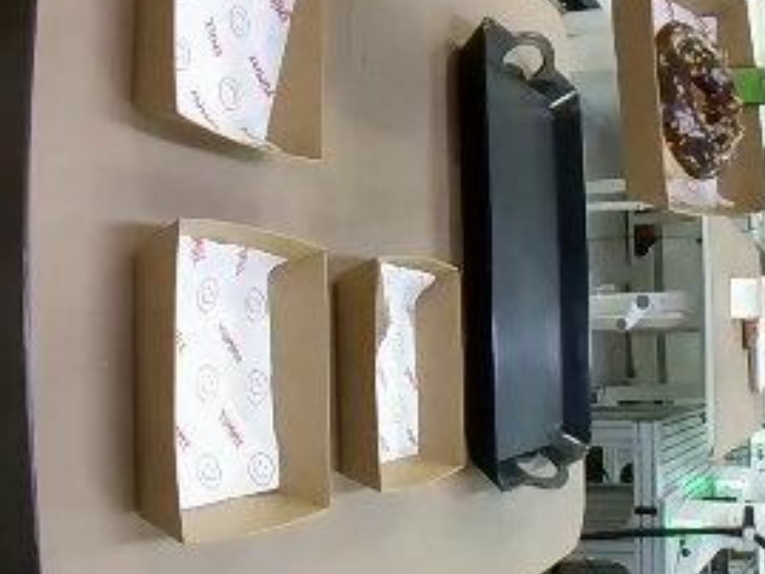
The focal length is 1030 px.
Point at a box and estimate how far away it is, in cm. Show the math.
Location: (297, 282)
Edges: (231, 225), (235, 534)
Size in the image = sqrt((235 - 231)^2 + (534 - 225)^2) = 309 px
Physical size: about 15.6 cm
Depth = focal length * physical size / size in the image = 1030 * 15.6 / 309 = 52.0 cm
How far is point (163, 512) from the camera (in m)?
0.45
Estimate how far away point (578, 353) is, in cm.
104.6
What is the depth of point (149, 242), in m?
0.46
